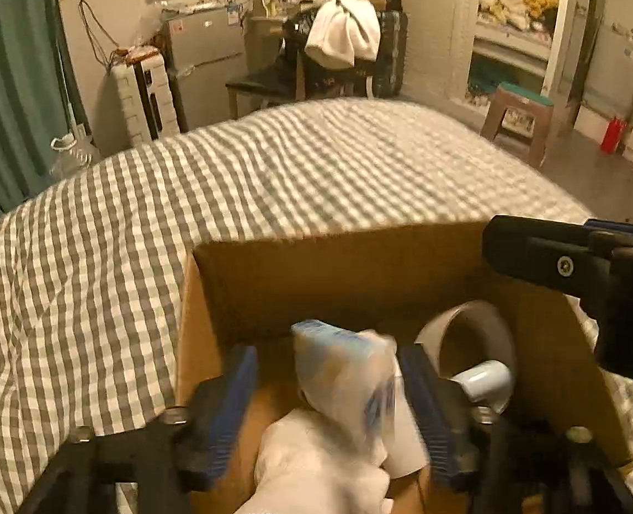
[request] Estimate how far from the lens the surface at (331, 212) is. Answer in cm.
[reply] 35.5 centimetres.
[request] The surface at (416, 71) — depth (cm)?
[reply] 220.3 centimetres.
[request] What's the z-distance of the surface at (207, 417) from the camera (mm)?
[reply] 79 millimetres.
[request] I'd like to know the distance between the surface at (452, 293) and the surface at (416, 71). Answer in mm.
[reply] 2505 millimetres.
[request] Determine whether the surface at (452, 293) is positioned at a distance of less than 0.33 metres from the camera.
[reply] Yes.
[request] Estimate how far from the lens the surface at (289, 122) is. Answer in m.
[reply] 0.471 metres.
